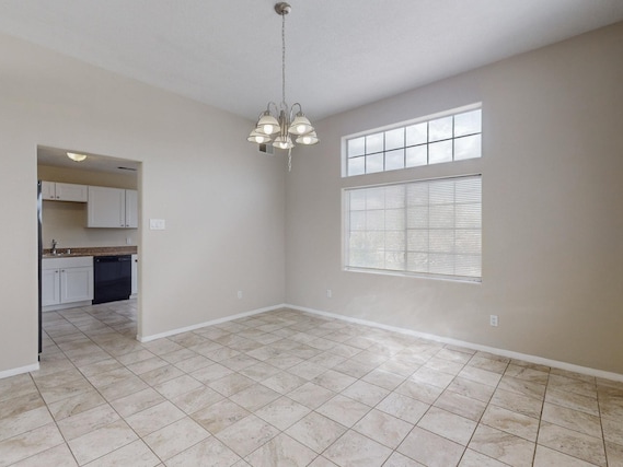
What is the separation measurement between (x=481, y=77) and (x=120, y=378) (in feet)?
15.8

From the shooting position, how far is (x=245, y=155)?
4.99 metres

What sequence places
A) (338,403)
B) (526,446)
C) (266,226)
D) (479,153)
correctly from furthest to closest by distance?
(266,226)
(479,153)
(338,403)
(526,446)

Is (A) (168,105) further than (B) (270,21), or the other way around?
(A) (168,105)

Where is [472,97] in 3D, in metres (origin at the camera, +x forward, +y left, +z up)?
(3.55, -1.82, 1.54)

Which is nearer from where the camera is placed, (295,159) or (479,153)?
(479,153)

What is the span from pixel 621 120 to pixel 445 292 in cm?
227

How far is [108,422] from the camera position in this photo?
2.19m

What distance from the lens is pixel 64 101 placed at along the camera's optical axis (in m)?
3.22

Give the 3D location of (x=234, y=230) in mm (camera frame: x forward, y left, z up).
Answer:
(4860, 1202, 51)

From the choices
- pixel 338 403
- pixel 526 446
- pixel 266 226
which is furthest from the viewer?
pixel 266 226

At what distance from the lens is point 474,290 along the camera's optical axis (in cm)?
355

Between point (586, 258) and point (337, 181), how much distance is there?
3054mm

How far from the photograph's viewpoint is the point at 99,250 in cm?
639

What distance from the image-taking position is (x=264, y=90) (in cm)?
399

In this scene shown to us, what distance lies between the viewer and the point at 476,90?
3522 mm

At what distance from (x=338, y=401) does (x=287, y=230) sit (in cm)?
347

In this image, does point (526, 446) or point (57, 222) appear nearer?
point (526, 446)

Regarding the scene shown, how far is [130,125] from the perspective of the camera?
3718 millimetres

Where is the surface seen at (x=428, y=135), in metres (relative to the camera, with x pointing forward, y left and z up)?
(3.99, -1.49, 1.26)

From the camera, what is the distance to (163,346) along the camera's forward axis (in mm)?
3698

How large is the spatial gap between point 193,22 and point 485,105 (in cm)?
309

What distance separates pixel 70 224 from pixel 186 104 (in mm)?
3975
